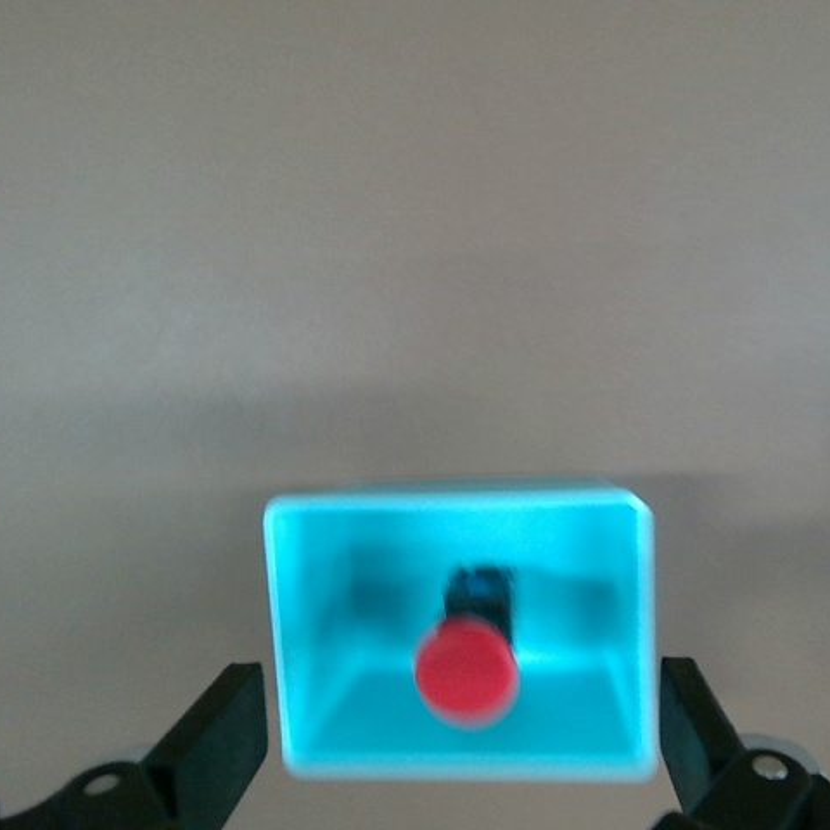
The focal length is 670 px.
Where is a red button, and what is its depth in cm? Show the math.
Position in the image: (466, 670)
Edge pixels: (430, 636), (506, 712)
Apparent size = √((506 − 430)² + (712 − 636)²) = 107 px
Real size ≈ 3.9 cm
Distance = focal length × real size / apparent size = 670 × 3.9 / 107 = 24.4 cm
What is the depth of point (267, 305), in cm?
31.5
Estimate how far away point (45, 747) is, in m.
0.346
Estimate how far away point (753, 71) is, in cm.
28.8
